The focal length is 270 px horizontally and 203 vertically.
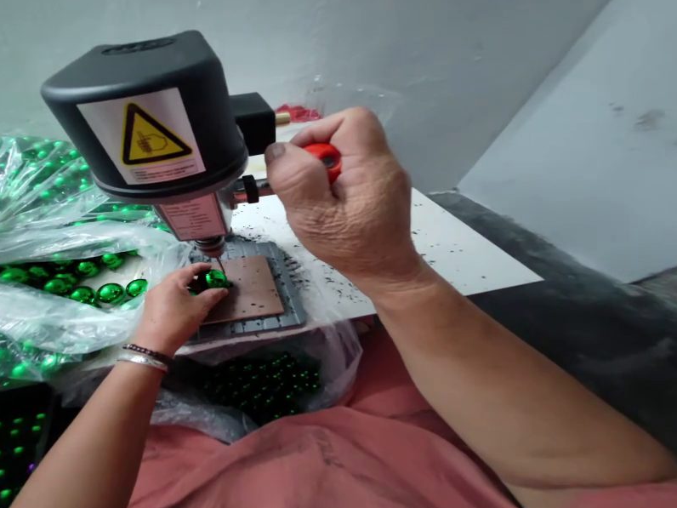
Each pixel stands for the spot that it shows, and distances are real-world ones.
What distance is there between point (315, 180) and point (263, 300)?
254 mm

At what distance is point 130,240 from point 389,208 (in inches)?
13.68

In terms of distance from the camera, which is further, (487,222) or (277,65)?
(487,222)

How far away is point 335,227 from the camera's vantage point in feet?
0.432

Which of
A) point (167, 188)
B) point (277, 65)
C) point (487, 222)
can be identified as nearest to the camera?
point (167, 188)

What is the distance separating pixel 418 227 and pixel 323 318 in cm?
26.6

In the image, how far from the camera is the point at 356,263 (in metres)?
0.150

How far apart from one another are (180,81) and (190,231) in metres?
0.128

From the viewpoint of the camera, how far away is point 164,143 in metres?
0.089

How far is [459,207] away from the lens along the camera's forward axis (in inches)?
66.06

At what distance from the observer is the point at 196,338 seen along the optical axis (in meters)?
0.298

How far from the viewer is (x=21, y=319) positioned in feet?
0.675

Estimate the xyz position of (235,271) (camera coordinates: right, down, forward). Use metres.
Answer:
(-0.136, 0.035, 0.352)

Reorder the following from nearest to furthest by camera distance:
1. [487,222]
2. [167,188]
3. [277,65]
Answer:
[167,188]
[277,65]
[487,222]

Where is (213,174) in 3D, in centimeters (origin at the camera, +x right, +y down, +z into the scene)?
(-5.9, -5.2, 11.8)

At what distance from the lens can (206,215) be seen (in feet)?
0.551

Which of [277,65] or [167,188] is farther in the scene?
[277,65]

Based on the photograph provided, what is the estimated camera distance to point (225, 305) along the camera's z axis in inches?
12.37

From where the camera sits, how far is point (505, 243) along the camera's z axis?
1.529 metres

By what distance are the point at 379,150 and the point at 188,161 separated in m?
0.085

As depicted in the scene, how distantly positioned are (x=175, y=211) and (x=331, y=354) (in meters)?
0.332

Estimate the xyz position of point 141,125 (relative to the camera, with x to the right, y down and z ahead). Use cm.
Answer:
(-7.2, -6.6, 7.9)
